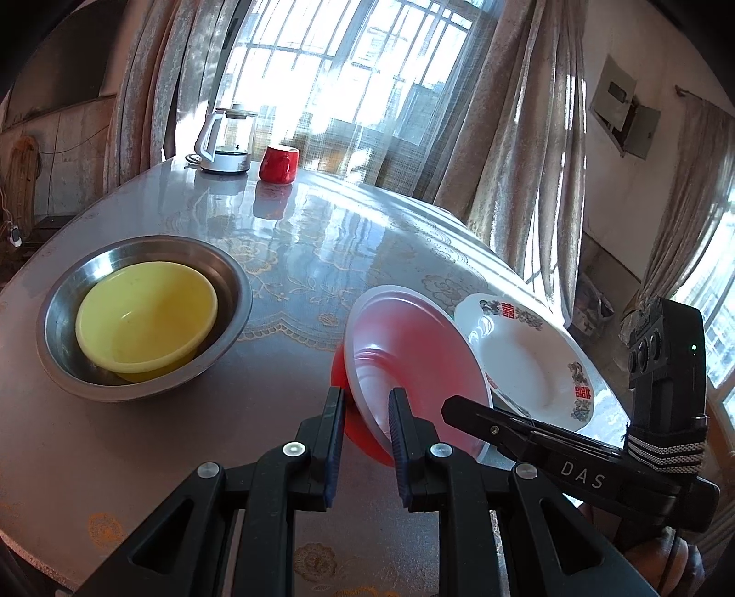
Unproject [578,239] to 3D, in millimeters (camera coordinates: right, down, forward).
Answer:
(1107, -425, 1111)

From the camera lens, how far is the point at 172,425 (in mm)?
146

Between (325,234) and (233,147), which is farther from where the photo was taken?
(233,147)

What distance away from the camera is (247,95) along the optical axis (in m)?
0.774

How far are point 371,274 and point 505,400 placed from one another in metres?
0.245

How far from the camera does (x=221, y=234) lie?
1.132 feet

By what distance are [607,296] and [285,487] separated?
250.4 centimetres

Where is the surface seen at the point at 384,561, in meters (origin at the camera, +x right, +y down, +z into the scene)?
(0.012, 0.147, 0.125)

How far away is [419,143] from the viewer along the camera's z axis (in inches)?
41.06

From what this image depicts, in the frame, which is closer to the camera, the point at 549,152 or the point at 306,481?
the point at 306,481

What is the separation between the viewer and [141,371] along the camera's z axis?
125 mm

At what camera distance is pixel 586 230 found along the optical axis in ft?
5.187

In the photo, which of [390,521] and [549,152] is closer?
[390,521]

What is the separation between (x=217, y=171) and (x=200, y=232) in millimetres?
353

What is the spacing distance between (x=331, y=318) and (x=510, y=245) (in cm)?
103.3

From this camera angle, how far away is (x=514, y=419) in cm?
12.7

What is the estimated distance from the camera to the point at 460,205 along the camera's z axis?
1.093 meters

